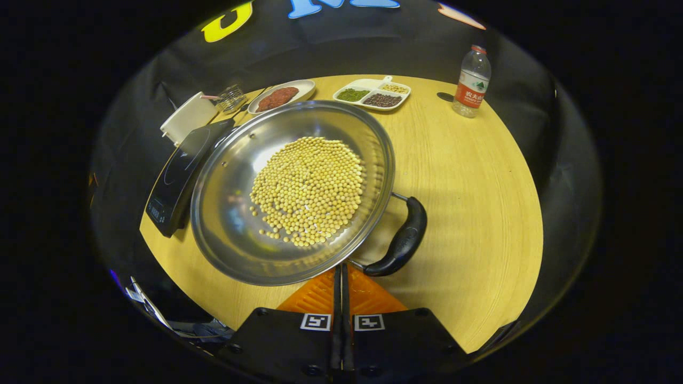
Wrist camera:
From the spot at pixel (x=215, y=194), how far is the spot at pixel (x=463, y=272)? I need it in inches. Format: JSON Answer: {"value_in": 14.2}
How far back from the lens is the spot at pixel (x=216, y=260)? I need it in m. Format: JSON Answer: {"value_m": 0.138}
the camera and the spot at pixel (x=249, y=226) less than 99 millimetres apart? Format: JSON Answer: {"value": false}
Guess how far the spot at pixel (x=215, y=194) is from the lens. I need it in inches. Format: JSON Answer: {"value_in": 8.3}
